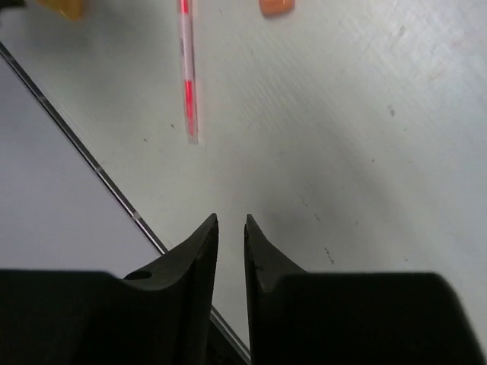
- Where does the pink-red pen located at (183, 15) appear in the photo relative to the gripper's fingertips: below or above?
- In the photo, the pink-red pen located at (183, 15) is above the gripper's fingertips.
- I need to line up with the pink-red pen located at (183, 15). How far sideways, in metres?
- Close to 0.041 m left.
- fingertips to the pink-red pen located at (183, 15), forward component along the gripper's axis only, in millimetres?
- 165 mm in the pointing direction.
